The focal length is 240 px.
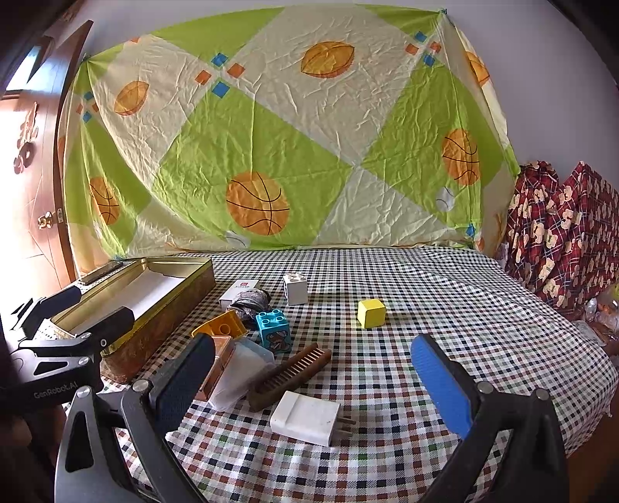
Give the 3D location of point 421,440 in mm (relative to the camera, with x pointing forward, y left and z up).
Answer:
(136, -87, -138)

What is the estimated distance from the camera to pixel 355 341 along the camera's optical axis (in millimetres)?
270

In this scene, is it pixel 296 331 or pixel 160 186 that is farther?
pixel 160 186

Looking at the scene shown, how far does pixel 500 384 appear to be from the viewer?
167 millimetres

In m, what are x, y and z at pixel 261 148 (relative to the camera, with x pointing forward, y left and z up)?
(0.494, 0.118, 0.273)

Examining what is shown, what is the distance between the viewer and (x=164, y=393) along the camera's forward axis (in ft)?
0.197

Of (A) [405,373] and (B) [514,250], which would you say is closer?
(A) [405,373]

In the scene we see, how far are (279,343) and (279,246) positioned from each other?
376 millimetres

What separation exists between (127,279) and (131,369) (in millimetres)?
279

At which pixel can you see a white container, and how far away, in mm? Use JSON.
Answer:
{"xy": [243, 371], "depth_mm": 195}

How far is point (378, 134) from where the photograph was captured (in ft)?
1.604

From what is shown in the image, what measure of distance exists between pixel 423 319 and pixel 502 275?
30.6cm

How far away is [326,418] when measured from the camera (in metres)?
0.152

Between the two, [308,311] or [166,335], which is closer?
[166,335]

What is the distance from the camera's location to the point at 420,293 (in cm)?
37.3

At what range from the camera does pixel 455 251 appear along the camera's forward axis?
0.529m

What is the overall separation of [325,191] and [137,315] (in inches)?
18.41

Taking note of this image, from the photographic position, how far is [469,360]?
212mm
